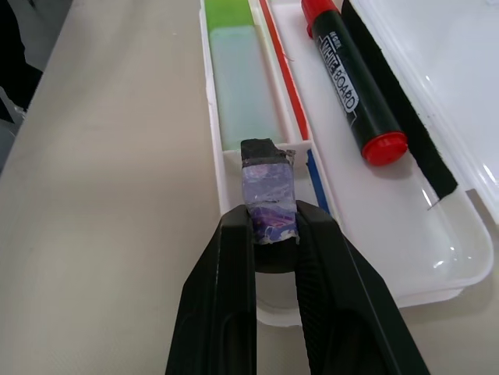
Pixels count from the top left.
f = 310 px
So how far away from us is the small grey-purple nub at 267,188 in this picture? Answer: The depth is 9 cm.
